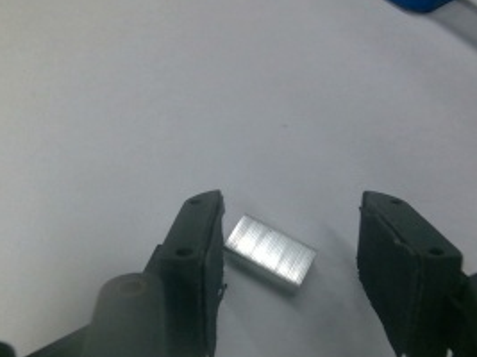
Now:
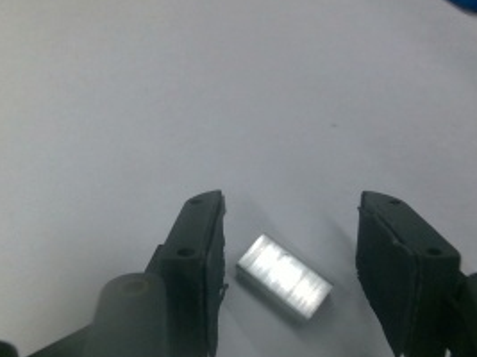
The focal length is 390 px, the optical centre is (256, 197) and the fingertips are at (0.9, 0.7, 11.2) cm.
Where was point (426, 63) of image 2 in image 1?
[372, 62]
